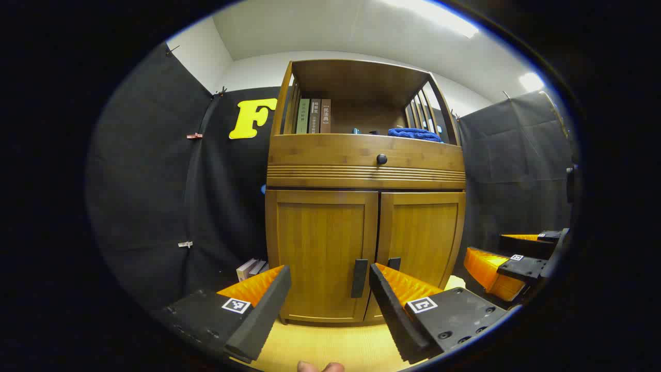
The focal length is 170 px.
The dark vertical handle at <359, 278> appears at a camera distance of 355mm.
The distance between the camera and the round black knob at <381, 158> comes out to 375mm.
The blue cloth at <414, 134> and the dark vertical handle at <359, 278> sit about 523mm from each other.
Behind the point at <395, 212>, at a greater camera distance, sits the blue cloth at <414, 134>, by 90mm.
Relative to the camera, the point at <287, 216> sits at a depth of 394mm.
For the point at <420, 297> versus the bamboo shoe cabinet at <365, 170>, the deeper object is the bamboo shoe cabinet at <365, 170>.
